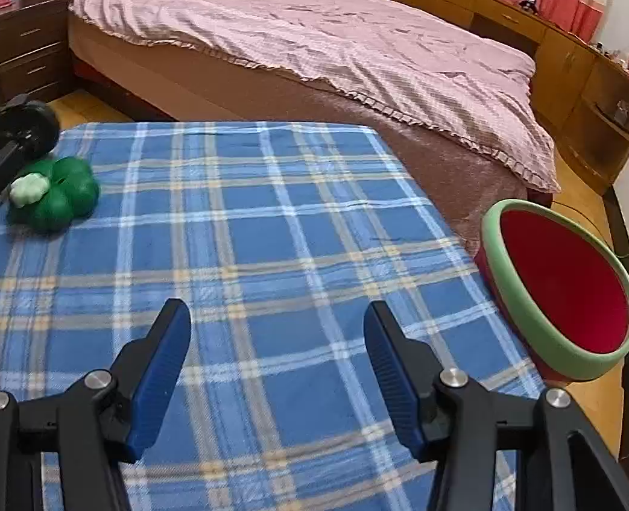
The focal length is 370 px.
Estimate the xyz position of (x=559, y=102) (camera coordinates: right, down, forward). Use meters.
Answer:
(1.904, -1.076, 2.188)

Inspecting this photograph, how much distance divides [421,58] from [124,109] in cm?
117.5

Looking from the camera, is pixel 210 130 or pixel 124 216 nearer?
pixel 124 216

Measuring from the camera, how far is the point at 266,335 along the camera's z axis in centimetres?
26.3

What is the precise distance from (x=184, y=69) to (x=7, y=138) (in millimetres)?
853

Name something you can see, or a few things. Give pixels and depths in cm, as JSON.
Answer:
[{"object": "pink cover", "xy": [316, 53], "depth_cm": 88.0}, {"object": "nightstand", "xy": [23, 45], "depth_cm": 102.1}, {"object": "blue plaid table", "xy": [196, 295], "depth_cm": 27.1}]

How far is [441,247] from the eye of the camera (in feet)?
1.193

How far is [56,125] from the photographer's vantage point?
306mm

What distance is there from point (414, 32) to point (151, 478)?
162.3cm

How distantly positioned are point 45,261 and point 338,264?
25.4 centimetres

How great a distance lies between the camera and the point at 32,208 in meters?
0.250

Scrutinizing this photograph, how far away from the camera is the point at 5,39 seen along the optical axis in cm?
92.8

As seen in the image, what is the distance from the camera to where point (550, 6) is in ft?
6.862

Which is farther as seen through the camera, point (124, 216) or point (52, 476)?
point (124, 216)

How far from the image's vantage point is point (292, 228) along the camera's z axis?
0.340 metres

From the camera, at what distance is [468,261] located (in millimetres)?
356

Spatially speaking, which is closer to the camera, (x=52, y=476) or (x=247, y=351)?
(x=52, y=476)

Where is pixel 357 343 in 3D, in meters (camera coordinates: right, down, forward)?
(0.033, 0.067, 0.274)
